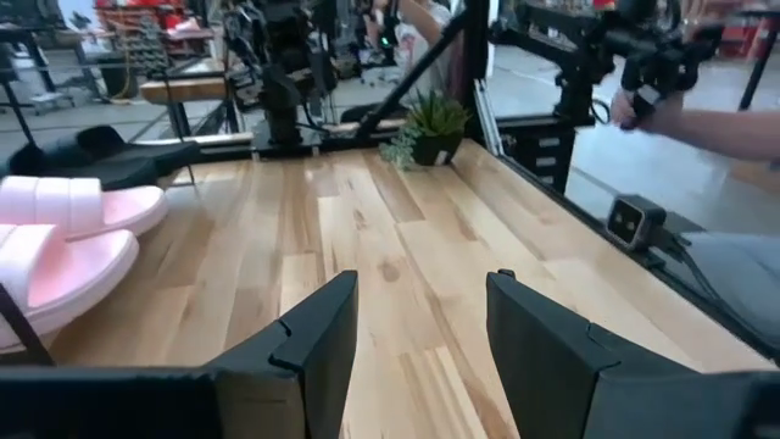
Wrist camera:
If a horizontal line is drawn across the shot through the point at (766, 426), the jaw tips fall above it.
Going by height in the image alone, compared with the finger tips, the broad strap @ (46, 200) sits higher.
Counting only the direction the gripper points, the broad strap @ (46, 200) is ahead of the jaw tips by 23.4 cm.
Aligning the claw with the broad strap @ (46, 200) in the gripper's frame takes 31.7 cm to the left and 4.4 cm down.
